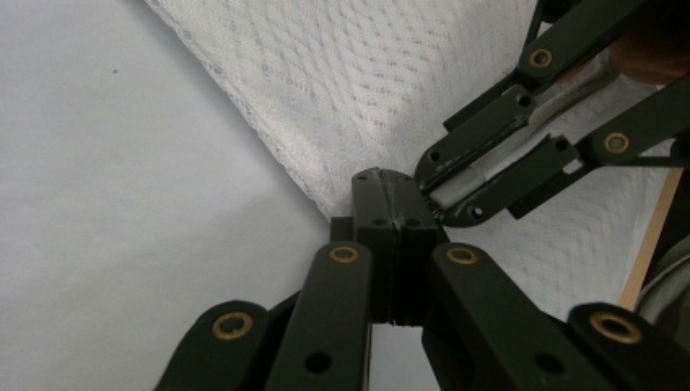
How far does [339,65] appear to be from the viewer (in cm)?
12.0

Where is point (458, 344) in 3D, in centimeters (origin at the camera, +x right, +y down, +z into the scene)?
(2.0, 2.6, 6.2)

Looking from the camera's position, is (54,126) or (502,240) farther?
(502,240)

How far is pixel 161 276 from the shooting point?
89 millimetres

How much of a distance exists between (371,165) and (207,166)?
4.7 centimetres

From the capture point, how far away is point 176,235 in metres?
0.09

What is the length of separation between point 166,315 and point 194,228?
2.2cm

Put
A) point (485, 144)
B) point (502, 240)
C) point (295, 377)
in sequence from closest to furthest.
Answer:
point (295, 377) < point (485, 144) < point (502, 240)

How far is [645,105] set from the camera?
84mm

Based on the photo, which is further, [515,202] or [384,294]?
[515,202]

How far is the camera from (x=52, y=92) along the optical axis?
9.0 cm

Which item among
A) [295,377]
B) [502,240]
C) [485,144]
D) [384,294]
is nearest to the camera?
[295,377]

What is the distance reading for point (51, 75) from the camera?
0.09m

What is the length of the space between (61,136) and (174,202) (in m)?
0.03

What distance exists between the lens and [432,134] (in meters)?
0.12

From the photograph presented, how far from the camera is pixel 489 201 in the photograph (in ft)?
0.32

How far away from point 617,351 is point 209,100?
0.354ft

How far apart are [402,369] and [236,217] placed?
0.07m

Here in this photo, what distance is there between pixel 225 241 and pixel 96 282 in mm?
30

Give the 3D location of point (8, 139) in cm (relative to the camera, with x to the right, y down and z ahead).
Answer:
(-8.1, -1.4, 8.4)

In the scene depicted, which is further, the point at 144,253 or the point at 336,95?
the point at 336,95

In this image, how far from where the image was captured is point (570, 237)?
0.14 metres

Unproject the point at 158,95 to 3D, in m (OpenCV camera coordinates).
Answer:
(-0.053, -0.028, 0.099)
